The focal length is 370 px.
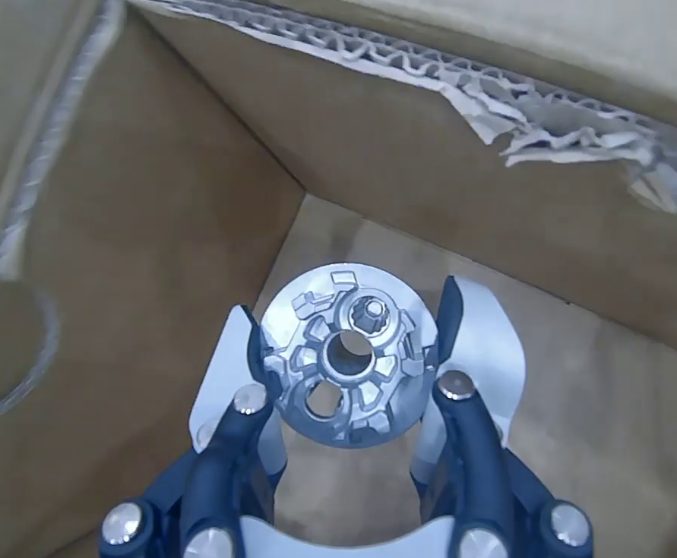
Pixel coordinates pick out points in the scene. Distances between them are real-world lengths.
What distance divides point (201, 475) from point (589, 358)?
0.672 feet

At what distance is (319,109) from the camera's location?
119 millimetres

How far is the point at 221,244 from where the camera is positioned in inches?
7.68

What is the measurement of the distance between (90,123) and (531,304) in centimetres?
21.4

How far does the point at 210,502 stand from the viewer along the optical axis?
0.07 metres

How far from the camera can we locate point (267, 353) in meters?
0.11

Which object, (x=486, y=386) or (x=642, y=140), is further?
(x=486, y=386)

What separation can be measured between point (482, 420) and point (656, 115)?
67 mm

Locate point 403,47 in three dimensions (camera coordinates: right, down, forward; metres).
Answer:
(0.013, -0.047, 0.076)

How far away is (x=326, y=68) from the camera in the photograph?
94mm

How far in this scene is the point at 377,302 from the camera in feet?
0.35

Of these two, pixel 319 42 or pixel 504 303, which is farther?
pixel 504 303

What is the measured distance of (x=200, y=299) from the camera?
199mm

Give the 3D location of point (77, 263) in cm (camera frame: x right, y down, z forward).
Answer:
(-9.1, -0.4, 13.1)

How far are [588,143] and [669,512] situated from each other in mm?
226

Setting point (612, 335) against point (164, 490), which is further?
point (612, 335)

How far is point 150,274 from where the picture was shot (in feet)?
0.53
